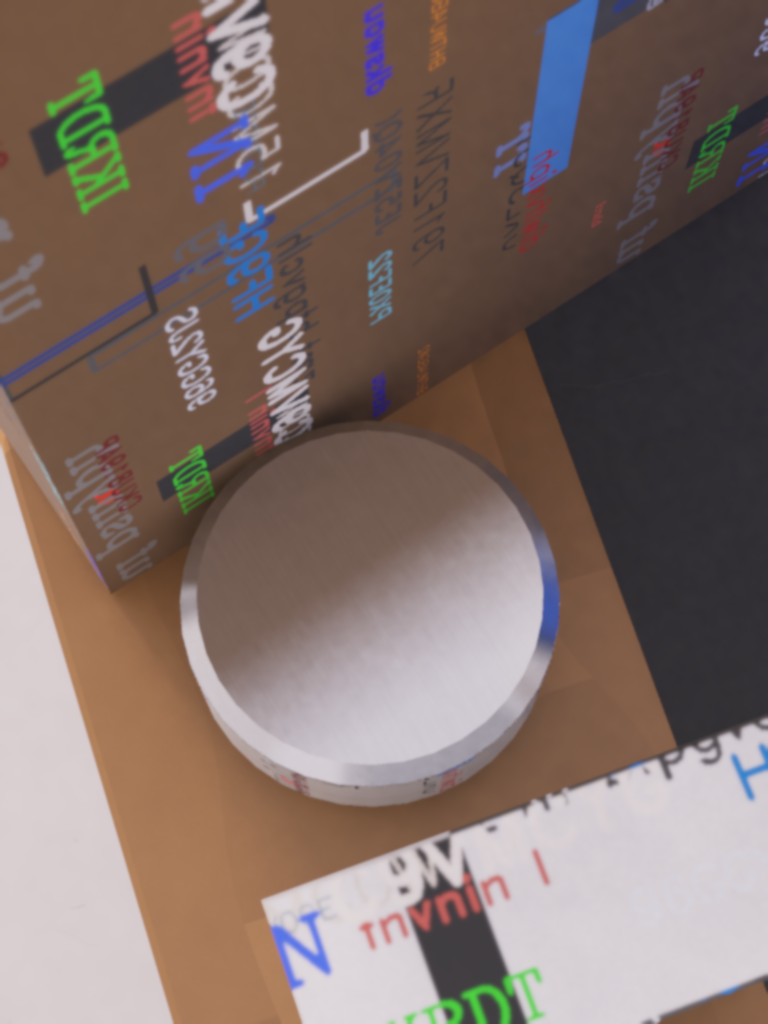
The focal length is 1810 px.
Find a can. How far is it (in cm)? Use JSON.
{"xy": [370, 612], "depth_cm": 40.0}
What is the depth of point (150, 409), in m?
0.360
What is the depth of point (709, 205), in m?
0.467
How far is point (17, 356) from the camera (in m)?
0.308
